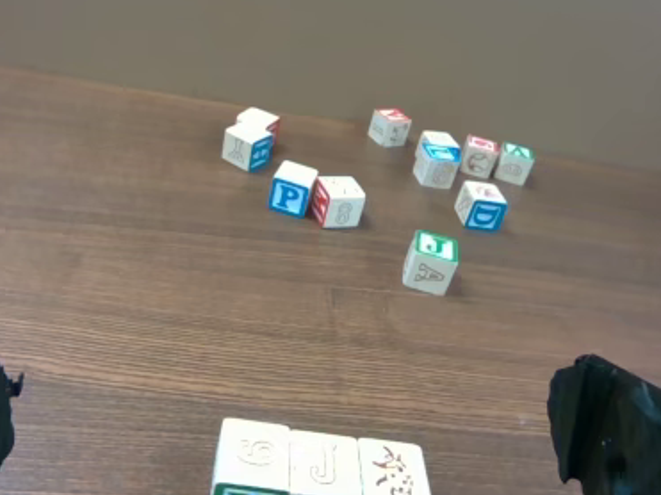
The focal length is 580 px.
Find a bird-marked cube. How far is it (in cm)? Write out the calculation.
Pixel: (252, 454)
Opposite edges: (217, 458), (290, 463)
Size in the image = sqrt((290 - 217)**2 + (463 - 458)**2) = 73 px
True size ~ 3.0 cm
Depth = focal length * true size / size in the image = 580 * 3.0 / 73 = 23.8 cm
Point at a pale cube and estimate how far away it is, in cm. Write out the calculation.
Pixel: (323, 453)
Opposite edges: (291, 465), (359, 465)
Size in the image = 359 - 291 = 68 px
True size ~ 2.9 cm
Depth = focal length * true size / size in the image = 580 * 2.9 / 68 = 24.7 cm
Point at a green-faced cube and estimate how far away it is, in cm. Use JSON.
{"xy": [517, 155], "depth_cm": 57.4}
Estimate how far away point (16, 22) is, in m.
0.575
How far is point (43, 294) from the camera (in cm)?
33.2
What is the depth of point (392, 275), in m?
0.415
